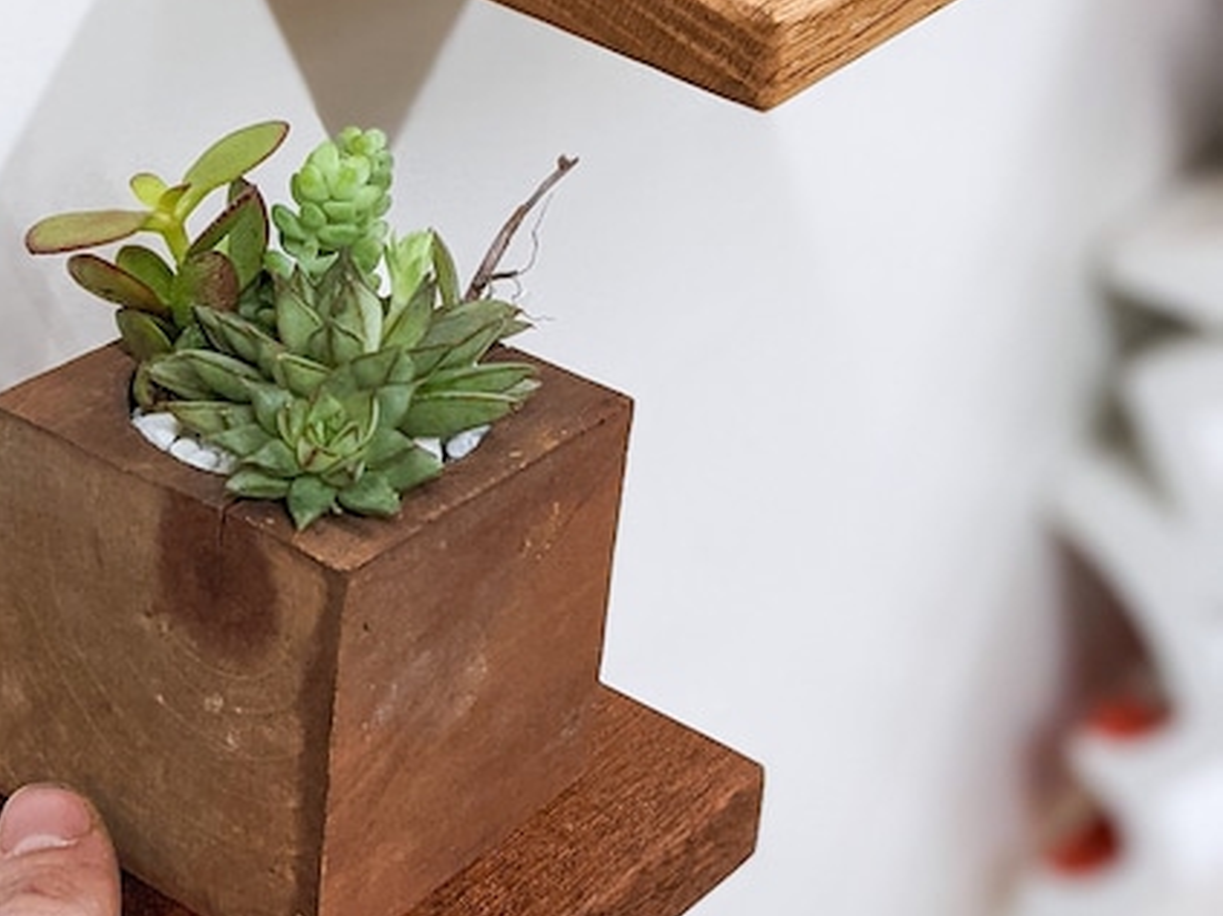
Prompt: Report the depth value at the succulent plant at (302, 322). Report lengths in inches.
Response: 27.0 inches

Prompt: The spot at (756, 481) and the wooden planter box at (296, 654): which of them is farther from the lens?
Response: The spot at (756, 481)

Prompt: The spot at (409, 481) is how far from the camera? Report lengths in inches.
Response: 27.0 inches

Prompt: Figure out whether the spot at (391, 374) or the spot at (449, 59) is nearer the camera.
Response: The spot at (391, 374)

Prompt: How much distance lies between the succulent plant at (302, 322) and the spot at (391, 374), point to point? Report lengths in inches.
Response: 0.7 inches

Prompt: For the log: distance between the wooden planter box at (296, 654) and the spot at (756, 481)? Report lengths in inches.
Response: 16.7 inches

